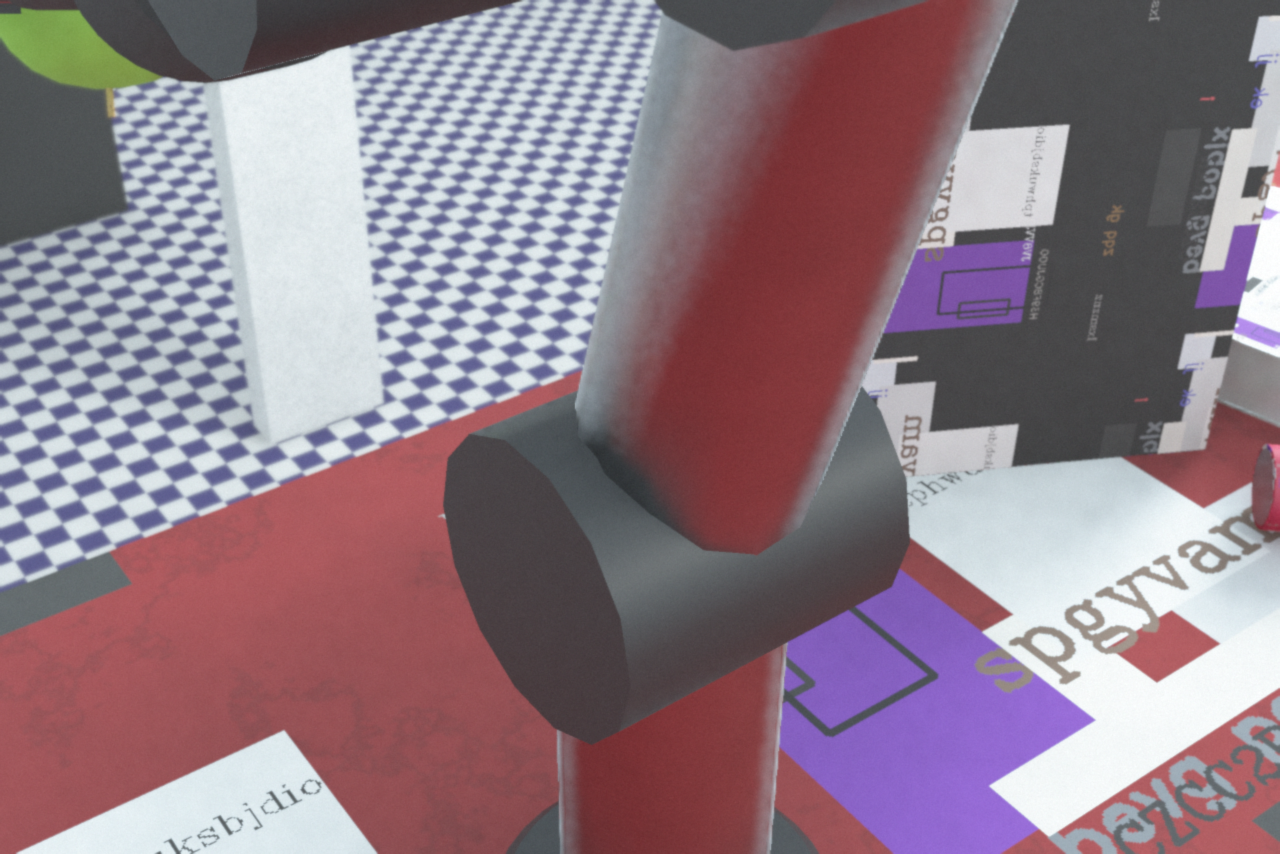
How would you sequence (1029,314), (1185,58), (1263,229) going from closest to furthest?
(1185,58) < (1029,314) < (1263,229)

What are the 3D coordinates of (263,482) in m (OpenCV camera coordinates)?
(-0.468, 0.069, 2.095)

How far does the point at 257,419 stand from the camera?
85.35 inches

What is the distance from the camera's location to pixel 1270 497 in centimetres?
63.4

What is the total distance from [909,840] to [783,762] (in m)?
0.049

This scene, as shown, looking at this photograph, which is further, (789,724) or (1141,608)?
(1141,608)

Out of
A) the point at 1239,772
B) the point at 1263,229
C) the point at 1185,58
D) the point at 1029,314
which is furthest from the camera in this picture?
the point at 1263,229

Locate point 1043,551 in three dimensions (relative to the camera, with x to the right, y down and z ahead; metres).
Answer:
(0.153, 0.047, 0.639)

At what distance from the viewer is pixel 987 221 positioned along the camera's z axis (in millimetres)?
612

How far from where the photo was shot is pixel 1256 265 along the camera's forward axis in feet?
2.479

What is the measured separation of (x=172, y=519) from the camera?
2.033 m

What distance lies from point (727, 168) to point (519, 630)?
0.141 meters

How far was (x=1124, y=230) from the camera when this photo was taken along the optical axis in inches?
24.58

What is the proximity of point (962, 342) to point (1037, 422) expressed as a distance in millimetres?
55

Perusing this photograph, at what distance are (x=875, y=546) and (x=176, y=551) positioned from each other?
344 mm

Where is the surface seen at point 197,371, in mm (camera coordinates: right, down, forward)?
(-604, -76, 2297)

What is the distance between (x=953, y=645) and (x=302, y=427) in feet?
5.476

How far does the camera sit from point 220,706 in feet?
1.863

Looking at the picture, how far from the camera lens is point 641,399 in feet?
1.068

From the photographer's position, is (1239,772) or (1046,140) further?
(1046,140)

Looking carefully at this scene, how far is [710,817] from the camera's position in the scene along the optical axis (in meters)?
0.407

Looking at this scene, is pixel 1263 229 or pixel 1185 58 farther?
pixel 1263 229

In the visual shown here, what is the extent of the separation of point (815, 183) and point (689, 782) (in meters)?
0.174
